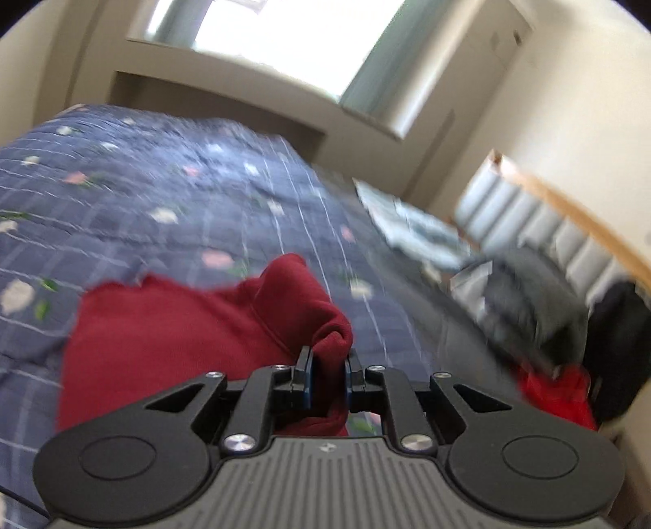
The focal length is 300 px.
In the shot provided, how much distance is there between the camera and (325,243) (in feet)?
1.940

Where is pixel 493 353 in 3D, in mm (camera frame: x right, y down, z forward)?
(385, 168, 628)

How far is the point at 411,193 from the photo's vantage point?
208.1 centimetres

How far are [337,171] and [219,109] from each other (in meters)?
0.844

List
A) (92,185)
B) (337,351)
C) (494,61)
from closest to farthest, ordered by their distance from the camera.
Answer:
1. (337,351)
2. (92,185)
3. (494,61)

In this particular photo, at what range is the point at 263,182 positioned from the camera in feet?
2.368

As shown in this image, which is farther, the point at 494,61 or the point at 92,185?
the point at 494,61

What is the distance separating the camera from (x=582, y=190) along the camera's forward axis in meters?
1.120

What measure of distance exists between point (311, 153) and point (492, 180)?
1094 millimetres

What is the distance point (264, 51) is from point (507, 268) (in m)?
2.051

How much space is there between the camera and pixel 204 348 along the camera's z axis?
0.211 metres

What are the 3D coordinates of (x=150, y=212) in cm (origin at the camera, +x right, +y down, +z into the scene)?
(-29.8, -11.7, 42.6)

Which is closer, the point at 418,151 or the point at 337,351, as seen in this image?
the point at 337,351

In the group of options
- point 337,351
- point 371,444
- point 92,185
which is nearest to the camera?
point 371,444

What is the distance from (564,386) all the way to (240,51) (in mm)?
2444

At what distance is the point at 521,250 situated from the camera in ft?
2.265

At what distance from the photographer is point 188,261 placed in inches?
14.52

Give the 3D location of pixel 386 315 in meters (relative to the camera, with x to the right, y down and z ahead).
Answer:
(0.089, 0.053, 0.473)

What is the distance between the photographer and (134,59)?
1.014 m

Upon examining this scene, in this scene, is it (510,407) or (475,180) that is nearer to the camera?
(510,407)

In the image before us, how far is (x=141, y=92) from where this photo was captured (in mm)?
1335

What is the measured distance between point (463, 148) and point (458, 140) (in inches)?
3.08

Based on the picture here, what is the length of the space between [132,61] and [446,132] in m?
2.060
